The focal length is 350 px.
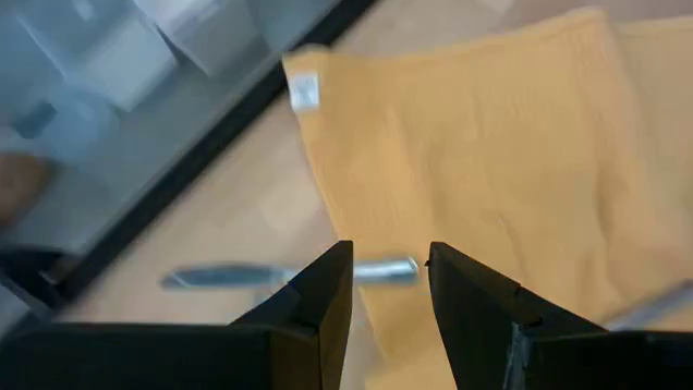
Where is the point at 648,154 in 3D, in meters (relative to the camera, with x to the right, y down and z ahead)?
(0.222, -0.030, 0.254)

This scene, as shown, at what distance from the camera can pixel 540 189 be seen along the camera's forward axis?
10.49 inches

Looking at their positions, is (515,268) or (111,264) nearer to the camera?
(515,268)

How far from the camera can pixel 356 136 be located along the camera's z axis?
0.988ft

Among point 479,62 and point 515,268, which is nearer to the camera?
point 515,268

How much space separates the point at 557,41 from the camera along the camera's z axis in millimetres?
296

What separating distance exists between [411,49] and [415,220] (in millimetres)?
159

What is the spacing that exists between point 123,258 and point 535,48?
40.4 centimetres

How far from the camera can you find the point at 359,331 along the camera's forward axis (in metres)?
0.267

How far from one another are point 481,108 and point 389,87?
0.079 m

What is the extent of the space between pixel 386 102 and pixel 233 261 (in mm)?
188

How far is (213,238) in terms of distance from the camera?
0.305m

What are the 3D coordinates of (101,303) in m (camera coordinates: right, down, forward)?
(-0.213, 0.094, 0.305)

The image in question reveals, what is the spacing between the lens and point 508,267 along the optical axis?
0.824 feet

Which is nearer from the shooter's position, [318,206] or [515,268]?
[515,268]

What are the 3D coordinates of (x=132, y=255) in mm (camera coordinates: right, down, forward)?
(-190, 54, 312)

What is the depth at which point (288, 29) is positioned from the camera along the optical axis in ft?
1.107

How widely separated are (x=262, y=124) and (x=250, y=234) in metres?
0.101

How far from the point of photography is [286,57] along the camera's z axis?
297 millimetres

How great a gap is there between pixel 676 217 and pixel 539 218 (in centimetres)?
9.3

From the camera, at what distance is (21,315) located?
0.941 ft
